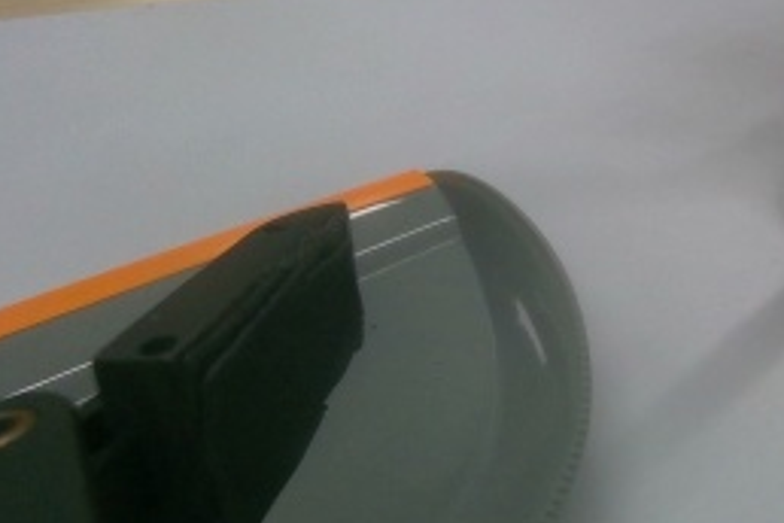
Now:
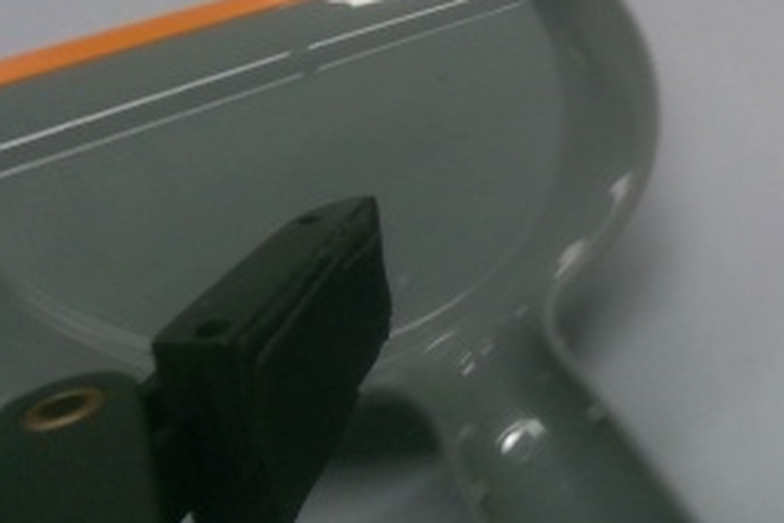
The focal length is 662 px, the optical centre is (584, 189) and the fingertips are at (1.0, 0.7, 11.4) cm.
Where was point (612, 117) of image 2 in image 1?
[545, 353]
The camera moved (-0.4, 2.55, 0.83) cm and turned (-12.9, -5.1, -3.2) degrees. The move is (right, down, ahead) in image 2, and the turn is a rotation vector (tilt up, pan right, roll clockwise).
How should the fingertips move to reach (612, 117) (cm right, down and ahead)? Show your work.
In image 1: (545, 353)
Lens distortion: small
Corrected for the turn = (545, 353) rotated by (12.9, 5.1, 3.2) degrees = (600, 200)
Parallax in y = 200 − 117 = 83 px
Pixels from centre = 200 − 189 = 11 px
Depth = (focal length × move down − pixels from centre × move ahead) ÷ parallax = (662 × 2.55 − 11 × 0.83) ÷ 83 = (1688.1 − 9.13) ÷ 83 = 1678.97 ÷ 83 = 20.2 cm
Right of the camera = (x − centre x) × depth ÷ focal length = (612 − 584) × 20.2 ÷ 662 = 0.9 cm
Down from the camera = (y − centre y) × depth ÷ focal length = (117 − 189) × 20.2 ÷ 662 = -2.2 cm
Offset = (right, down, depth) − fingertips = (0.9, -2.2, 20.2) − (1.0, 0.7, 11.4) = (-0.1, -2.9, 8.8) cm
Between the fingers? no
